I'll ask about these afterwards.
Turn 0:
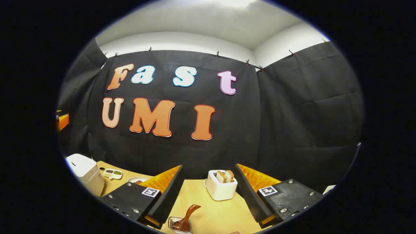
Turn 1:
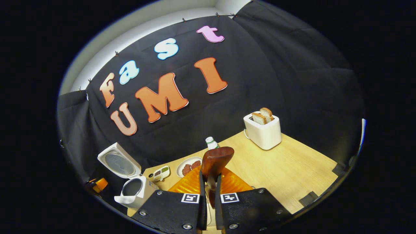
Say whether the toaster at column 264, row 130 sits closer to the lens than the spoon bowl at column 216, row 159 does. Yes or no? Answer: no
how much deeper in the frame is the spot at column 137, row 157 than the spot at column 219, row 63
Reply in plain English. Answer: 17.5 centimetres, approximately.
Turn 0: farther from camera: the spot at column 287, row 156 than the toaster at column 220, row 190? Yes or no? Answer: yes
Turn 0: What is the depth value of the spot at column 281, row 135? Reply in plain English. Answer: Roughly 73.6 centimetres.
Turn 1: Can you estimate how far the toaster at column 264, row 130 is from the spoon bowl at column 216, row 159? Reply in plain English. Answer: Somewhere around 40.8 centimetres.
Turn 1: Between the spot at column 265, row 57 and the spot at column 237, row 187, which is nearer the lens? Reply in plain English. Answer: The spot at column 237, row 187, it seems.
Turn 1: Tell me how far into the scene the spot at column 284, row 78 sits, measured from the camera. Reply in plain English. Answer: That's 64.6 centimetres.
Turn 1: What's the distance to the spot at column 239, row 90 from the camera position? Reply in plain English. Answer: That's 76.0 centimetres.
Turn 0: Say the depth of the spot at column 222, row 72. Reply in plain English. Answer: 96.3 centimetres from the camera.
